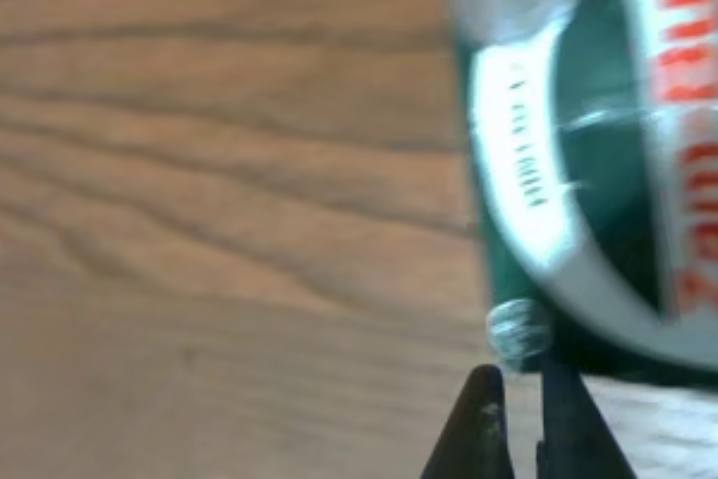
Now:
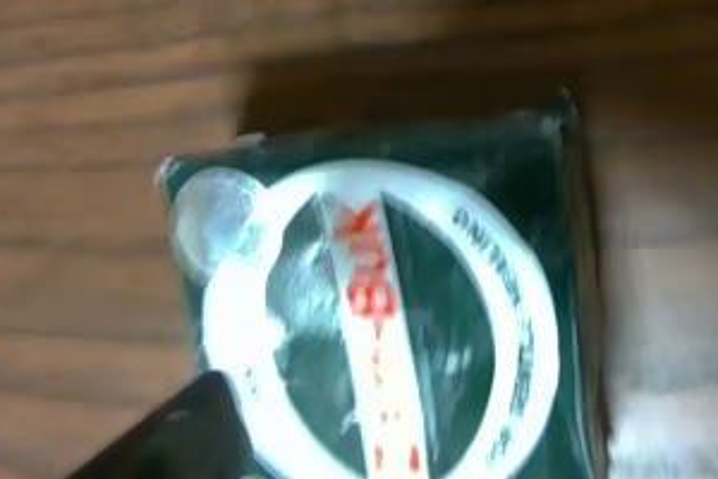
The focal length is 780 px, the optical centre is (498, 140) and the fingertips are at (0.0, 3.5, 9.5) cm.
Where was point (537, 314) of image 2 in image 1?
out of view
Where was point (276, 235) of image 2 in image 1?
out of view
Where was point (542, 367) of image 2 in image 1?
out of view
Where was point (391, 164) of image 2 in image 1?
out of view
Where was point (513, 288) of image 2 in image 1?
out of view
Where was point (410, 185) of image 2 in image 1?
out of view
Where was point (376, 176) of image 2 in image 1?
out of view
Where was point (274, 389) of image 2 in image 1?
[555, 191]
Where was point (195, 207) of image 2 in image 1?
out of view
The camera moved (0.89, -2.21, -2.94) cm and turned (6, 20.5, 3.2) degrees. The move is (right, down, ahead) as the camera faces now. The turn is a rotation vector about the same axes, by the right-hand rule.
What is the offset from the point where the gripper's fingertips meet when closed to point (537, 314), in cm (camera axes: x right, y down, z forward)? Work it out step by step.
In image 1: out of view, so can't triangulate
Depth ≈ 10.9 cm
Right of the camera = (x − centre x) × depth ÷ focal length = (537 − 498) × 10.9 ÷ 780 = 0.5 cm
Down from the camera = (y − centre y) × depth ÷ focal length = (314 − 140) × 10.9 ÷ 780 = 2.4 cm
Offset = (right, down, depth) − fingertips = (0.5, 2.4, 10.9) − (0.0, 3.5, 9.5) = (0.5, -1.1, 1.4) cm
Between the fingers? no
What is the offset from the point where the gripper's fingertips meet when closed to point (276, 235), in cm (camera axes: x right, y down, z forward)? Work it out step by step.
In image 1: out of view, so can't triangulate
Depth ≈ 11.4 cm
Right of the camera = (x − centre x) × depth ÷ focal length = (276 − 498) × 11.4 ÷ 780 = -3.2 cm
Down from the camera = (y − centre y) × depth ÷ focal length = (235 − 140) × 11.4 ÷ 780 = 1.4 cm
Offset = (right, down, depth) − fingertips = (-3.2, 1.4, 11.4) − (0.0, 3.5, 9.5) = (-3.2, -2.1, 1.9) cm
Between the fingers? no
